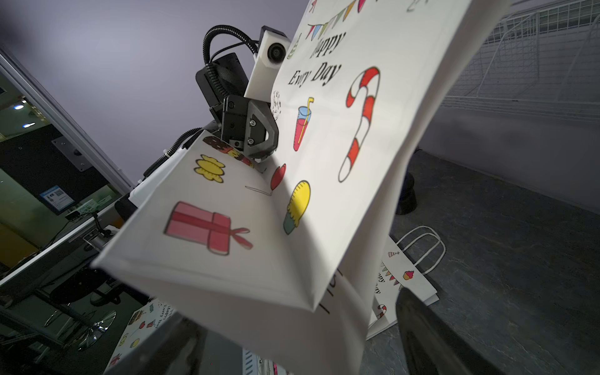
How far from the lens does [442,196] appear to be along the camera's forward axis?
2.131ft

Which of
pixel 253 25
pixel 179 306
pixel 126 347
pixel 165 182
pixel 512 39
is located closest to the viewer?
pixel 179 306

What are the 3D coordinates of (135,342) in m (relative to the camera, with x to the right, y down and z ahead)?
(-0.574, 0.515, 0.725)

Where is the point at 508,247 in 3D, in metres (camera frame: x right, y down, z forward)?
(0.458, 0.136, 0.464)

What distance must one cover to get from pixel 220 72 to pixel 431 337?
0.32 m

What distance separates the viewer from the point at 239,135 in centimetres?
24.3

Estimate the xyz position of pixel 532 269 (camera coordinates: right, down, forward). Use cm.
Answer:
(45.9, 16.2, 41.6)

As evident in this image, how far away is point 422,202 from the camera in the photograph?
2.190ft

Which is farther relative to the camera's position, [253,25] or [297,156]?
[253,25]

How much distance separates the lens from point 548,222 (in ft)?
1.53

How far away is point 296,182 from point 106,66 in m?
0.77

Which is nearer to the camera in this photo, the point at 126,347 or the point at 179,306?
the point at 179,306

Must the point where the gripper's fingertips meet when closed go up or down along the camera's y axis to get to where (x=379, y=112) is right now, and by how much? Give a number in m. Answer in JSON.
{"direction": "up", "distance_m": 0.072}

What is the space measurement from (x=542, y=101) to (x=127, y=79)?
3.403 feet

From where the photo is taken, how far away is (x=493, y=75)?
1.654ft

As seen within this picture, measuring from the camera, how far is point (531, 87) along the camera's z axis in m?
0.45

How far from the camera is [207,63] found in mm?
277

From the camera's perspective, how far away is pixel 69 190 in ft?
2.28

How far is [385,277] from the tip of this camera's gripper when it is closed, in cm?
50.4

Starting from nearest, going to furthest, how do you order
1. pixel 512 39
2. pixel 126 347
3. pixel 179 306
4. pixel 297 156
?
pixel 179 306 < pixel 297 156 < pixel 512 39 < pixel 126 347

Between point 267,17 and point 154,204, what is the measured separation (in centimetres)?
74.1

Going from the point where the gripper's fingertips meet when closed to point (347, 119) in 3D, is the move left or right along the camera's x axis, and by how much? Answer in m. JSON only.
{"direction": "right", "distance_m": 0.019}

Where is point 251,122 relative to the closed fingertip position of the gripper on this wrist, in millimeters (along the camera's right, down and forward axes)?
(-55, -111, 132)

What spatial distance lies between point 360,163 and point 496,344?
50.2cm

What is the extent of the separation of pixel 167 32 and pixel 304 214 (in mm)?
747

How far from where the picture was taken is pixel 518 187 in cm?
56.0

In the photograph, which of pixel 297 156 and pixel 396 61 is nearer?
pixel 396 61
